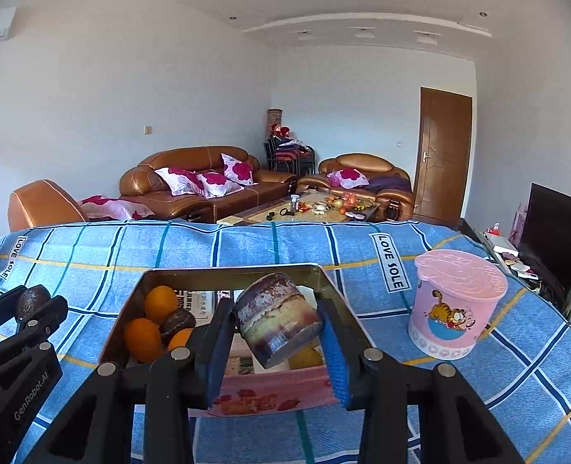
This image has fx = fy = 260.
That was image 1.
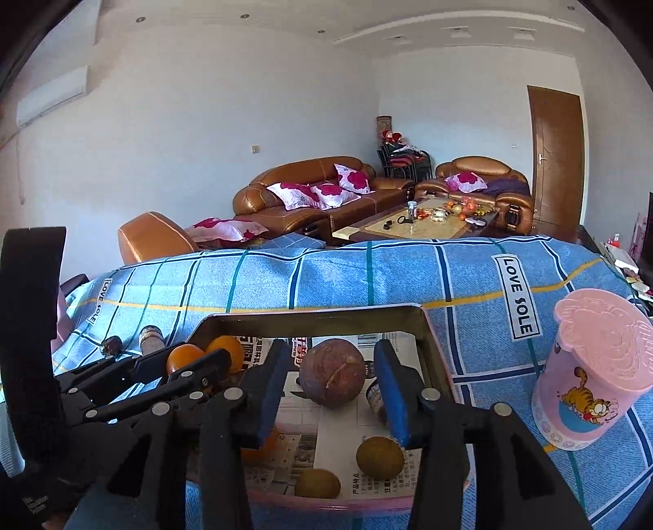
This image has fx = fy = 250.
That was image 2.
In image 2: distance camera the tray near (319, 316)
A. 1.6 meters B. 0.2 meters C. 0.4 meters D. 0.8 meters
B.
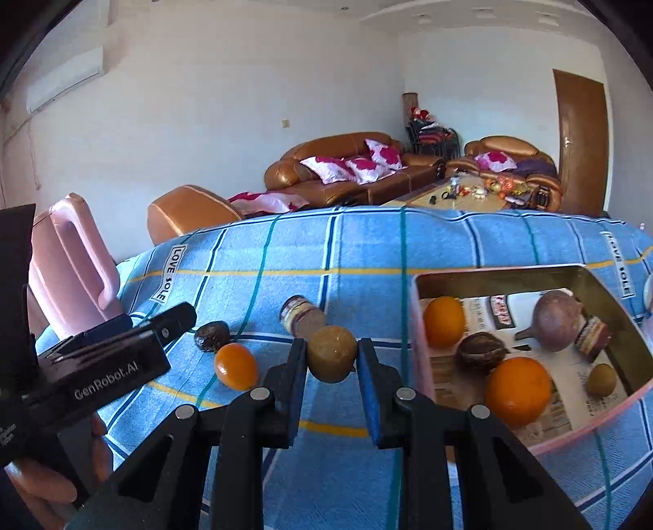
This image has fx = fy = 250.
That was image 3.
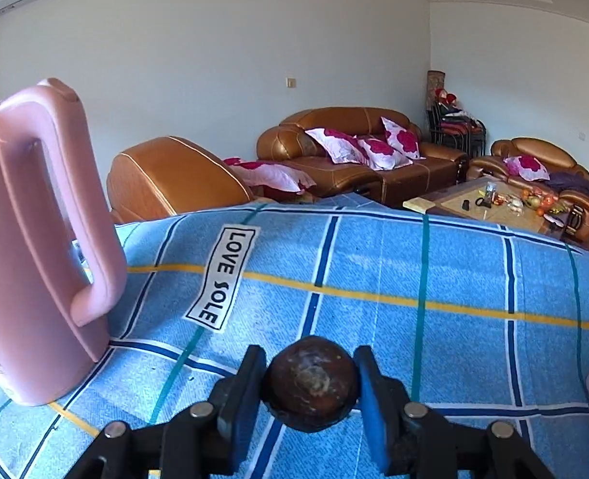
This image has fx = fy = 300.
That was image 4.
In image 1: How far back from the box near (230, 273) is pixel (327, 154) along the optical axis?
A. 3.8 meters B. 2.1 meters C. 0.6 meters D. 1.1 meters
A.
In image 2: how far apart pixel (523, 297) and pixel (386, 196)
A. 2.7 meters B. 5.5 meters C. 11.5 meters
A.
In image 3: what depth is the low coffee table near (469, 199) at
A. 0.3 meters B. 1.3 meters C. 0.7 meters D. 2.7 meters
B.
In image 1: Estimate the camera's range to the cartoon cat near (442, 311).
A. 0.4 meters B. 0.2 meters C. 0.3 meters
B.
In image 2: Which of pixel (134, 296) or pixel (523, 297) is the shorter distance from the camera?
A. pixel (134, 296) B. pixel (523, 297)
B.
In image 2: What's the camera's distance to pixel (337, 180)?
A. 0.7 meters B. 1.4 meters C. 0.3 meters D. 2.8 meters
D.
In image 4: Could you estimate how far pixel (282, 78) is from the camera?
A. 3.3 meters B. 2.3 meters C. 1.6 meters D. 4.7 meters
B.
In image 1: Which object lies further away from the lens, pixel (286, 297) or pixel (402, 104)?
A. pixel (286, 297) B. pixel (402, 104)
B.
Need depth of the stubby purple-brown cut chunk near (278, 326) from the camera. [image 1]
0.1 meters
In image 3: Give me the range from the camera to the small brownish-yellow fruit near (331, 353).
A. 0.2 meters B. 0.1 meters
B.
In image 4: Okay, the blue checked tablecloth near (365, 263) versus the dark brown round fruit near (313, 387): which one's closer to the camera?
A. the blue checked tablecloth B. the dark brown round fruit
B.
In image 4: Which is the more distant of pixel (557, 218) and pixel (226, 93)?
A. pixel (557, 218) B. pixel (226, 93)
B.
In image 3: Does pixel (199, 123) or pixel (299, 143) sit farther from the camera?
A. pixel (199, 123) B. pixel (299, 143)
B.
